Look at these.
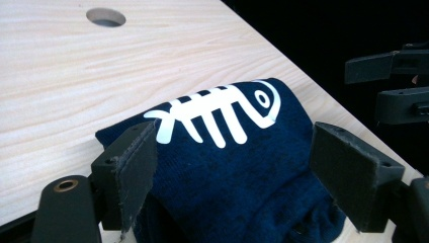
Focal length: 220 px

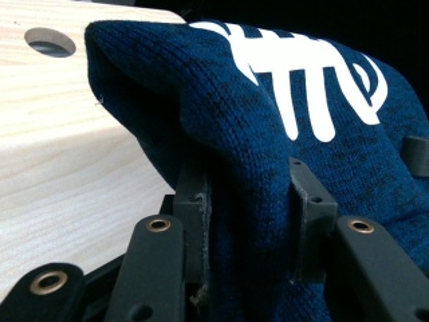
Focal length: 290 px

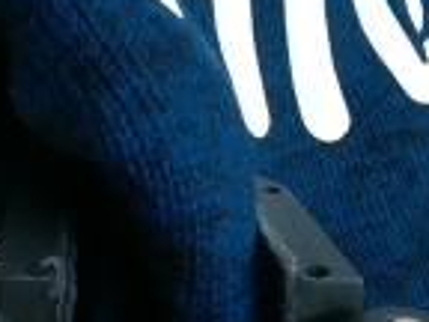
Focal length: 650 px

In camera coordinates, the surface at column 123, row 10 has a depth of eight centimetres.
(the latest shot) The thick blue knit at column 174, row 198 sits eight centimetres from the camera.
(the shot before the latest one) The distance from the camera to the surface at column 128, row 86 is ten centimetres.
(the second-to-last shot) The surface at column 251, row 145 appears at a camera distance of eight centimetres.
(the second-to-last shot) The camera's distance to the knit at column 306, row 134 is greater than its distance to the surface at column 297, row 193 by four centimetres.
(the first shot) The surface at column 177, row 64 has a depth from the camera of twenty-nine centimetres.
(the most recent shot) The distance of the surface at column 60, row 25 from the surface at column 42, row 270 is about three centimetres.
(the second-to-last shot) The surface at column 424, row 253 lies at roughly fourteen centimetres from the camera.
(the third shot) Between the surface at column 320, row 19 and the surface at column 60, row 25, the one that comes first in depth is the surface at column 60, row 25.
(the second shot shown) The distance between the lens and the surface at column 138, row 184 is twenty-seven centimetres.
